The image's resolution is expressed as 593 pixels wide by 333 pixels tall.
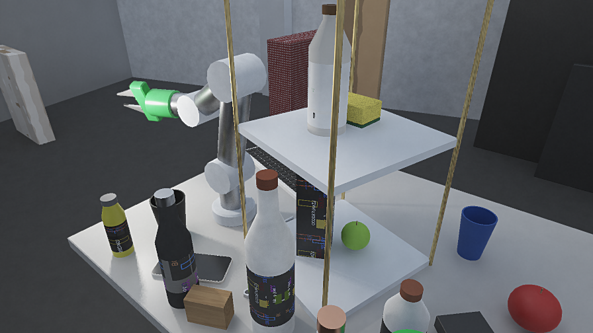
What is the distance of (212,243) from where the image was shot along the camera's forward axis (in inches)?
32.81

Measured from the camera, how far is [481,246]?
30.03 inches

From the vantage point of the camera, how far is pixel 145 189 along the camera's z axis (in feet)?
7.108

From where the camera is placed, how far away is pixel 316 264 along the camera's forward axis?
755mm

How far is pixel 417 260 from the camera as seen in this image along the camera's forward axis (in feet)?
2.512

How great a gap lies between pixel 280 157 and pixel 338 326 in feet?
0.931

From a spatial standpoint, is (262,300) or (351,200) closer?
(262,300)

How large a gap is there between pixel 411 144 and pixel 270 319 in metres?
0.365

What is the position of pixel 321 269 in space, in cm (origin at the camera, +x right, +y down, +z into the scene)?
(5.1, 20.7, 74.2)

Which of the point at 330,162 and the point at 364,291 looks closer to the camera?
the point at 330,162

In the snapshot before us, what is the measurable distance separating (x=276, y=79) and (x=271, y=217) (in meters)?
1.681

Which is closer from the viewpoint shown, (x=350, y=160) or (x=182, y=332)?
(x=350, y=160)

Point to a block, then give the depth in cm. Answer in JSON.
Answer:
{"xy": [209, 306], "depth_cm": 61.6}

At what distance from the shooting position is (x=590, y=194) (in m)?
2.123

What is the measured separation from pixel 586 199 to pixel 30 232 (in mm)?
2951

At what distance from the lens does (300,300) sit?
0.673m

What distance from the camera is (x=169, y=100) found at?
93.3 centimetres

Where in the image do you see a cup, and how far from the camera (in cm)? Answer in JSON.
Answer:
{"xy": [474, 232], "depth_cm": 74.5}

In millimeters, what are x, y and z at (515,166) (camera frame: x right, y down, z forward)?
(1425, 2, 2414)

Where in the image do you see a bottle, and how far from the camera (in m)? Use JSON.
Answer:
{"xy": [406, 309], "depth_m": 0.505}
